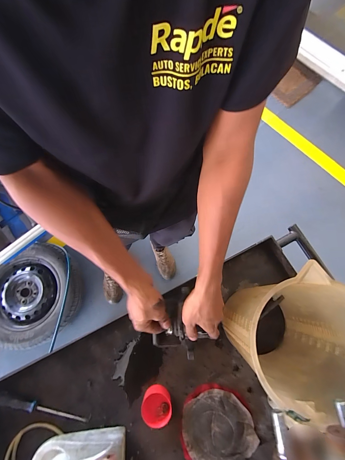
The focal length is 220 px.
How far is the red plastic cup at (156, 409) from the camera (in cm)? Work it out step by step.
Endpoints: (156, 384), (156, 429)
True size ≈ 10.7 cm
Apparent size = 429 − 384 = 45 px
Depth = focal length × true size ÷ apparent size = 220 × 10.7 ÷ 45 = 52.3 cm
